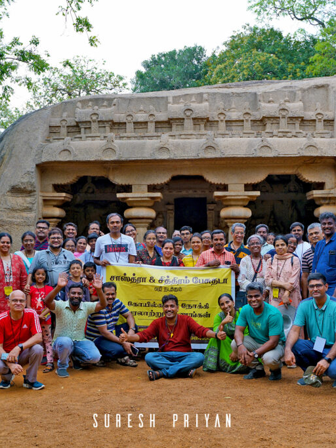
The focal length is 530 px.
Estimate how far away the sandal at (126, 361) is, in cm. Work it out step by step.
Edge pixels: (116, 360), (137, 363)
Physical size ≈ 24.4 cm
Size in pixels = √((137 - 116)² + (363 - 360)²) = 21 px
Distance from the camera = focal length × physical size / size in pixels = 530 × 24.4 / 21 = 615.8 cm
